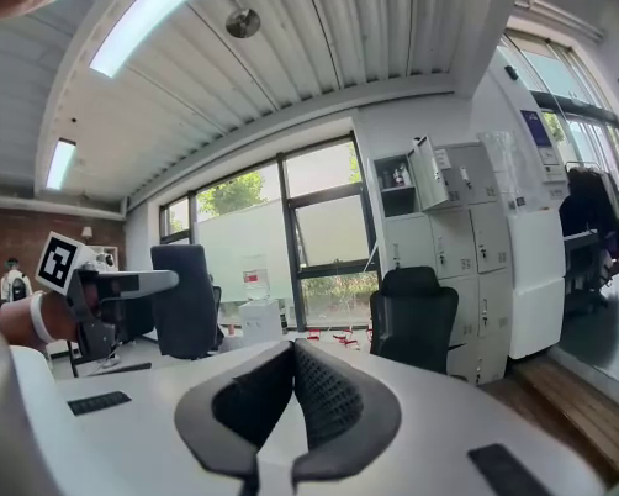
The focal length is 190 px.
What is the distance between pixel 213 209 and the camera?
2604 millimetres

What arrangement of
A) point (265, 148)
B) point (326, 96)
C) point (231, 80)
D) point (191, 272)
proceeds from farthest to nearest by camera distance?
point (265, 148), point (326, 96), point (231, 80), point (191, 272)

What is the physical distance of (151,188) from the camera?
8.204ft

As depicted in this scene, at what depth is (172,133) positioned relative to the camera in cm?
174.2

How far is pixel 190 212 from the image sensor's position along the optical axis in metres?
2.66

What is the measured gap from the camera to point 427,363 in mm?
826

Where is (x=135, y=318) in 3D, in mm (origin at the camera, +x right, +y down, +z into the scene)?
(-236, 98, 183)

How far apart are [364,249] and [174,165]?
2.98 metres

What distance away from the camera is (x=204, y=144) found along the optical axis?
6.997ft

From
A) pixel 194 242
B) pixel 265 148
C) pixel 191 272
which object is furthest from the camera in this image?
pixel 194 242

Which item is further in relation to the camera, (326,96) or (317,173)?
(317,173)

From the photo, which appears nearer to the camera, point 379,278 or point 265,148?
point 379,278

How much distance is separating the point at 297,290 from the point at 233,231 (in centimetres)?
121.1

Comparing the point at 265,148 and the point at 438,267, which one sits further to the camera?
the point at 265,148

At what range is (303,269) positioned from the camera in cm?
211.5

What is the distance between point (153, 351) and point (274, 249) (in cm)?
228.2

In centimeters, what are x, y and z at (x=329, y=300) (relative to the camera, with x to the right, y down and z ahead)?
(23.8, 60.1, 210.1)

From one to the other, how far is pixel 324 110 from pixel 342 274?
1.77 meters

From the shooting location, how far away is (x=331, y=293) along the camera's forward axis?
2.09 metres

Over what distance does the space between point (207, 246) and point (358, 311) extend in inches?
90.02

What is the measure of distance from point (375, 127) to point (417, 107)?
1.730 feet

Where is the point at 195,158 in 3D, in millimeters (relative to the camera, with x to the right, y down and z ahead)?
(-1574, -1267, 2185)

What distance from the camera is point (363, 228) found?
2.06 m
